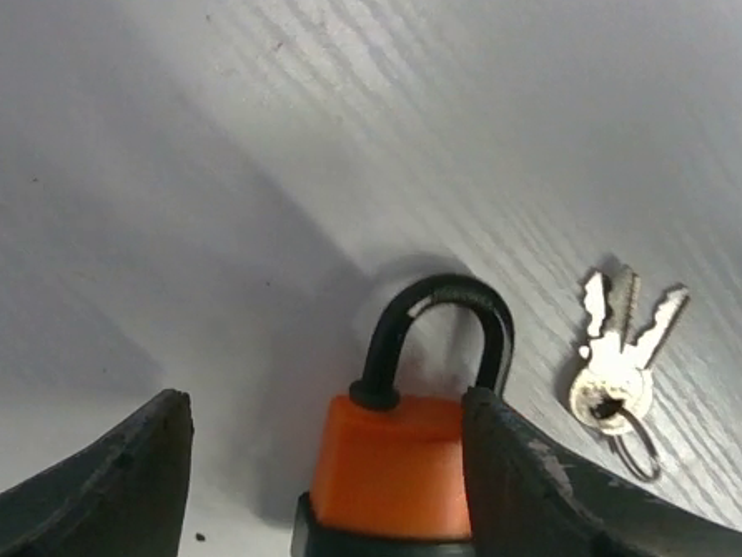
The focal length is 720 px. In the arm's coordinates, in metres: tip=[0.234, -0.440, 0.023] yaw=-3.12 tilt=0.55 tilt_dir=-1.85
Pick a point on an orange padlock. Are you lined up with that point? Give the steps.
Orange padlock: at (395, 474)
Where the gripper would land: (322, 392)
Offset right in the picture ~ 0.013 m
Offset up in the picture ~ -0.014 m
Picture right, in the arm's axes = (cos(yaw), sin(yaw)) = (cos(-3.12), sin(-3.12)) = (-1.000, -0.022)
Picture up, in the arm's axes = (-sin(yaw), cos(yaw)) = (0.022, -1.000)
Move = offset right * picture right + offset up * picture up = 0.013 * (-1.000, -0.022) + (-0.014) * (0.022, -1.000) = (-0.013, 0.014) m
Target = tip + move = (0.234, -0.440) + (-0.013, 0.014) = (0.221, -0.426) m
Length of the move = sqrt((-0.013)**2 + 0.014**2) = 0.019 m
Lined up (within 0.02 m)? 0.019 < 0.02, so yes
